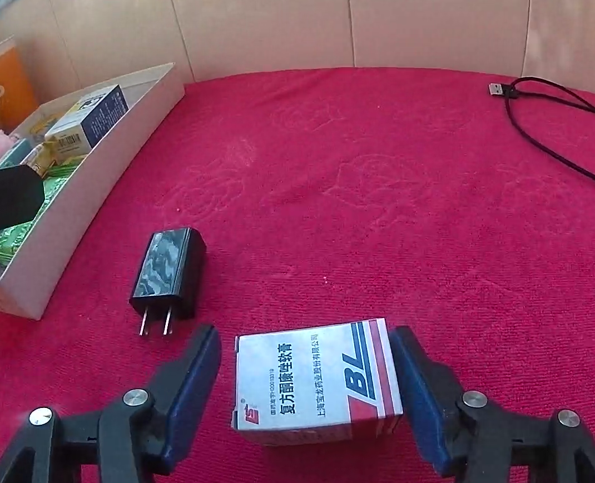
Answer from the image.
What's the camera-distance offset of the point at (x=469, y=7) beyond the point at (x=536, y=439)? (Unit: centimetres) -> 20.4 cm
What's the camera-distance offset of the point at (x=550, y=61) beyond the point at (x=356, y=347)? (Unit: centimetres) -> 16.9 cm
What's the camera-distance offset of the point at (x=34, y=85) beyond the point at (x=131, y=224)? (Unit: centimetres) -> 19.1 cm
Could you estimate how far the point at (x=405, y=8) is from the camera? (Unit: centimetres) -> 28.1 cm
